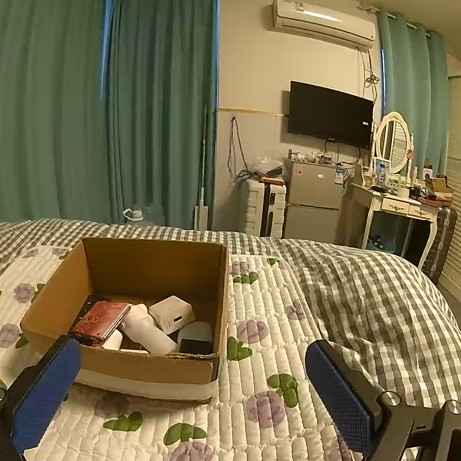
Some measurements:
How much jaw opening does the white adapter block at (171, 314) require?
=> About 2.2 in
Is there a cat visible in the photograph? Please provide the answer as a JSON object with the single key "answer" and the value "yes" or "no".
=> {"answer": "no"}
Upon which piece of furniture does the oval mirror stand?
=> The white dressing table
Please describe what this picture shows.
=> The picture shows an open cardboard box containing several small items on a bed with floral and checked bedding, with two gripper jaws in the foreground and curtains, a small refrigerator, a wall-mounted television and a dressing table in the background.
